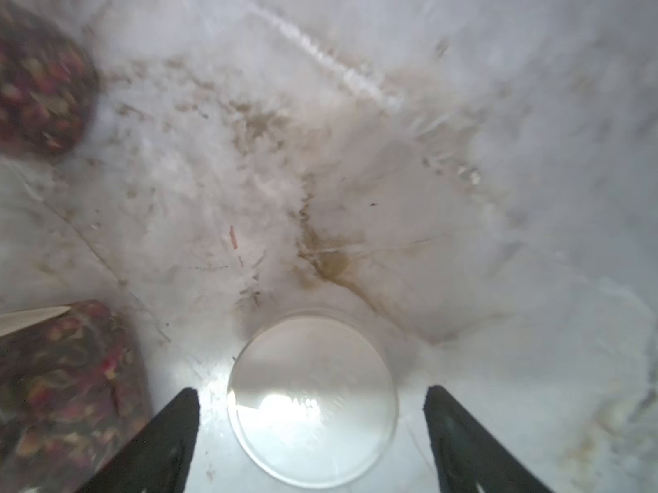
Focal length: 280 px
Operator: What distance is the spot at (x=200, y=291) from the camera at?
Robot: Its depth is about 11.7 cm.
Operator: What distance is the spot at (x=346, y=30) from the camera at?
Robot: Its depth is about 10.6 cm.
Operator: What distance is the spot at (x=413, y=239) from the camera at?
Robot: Its depth is about 11.3 cm.
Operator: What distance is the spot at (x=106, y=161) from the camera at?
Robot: Its depth is about 11.2 cm.
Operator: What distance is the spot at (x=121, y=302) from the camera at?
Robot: Its depth is about 11.8 cm.
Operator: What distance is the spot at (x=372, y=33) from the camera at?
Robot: Its depth is about 10.6 cm.
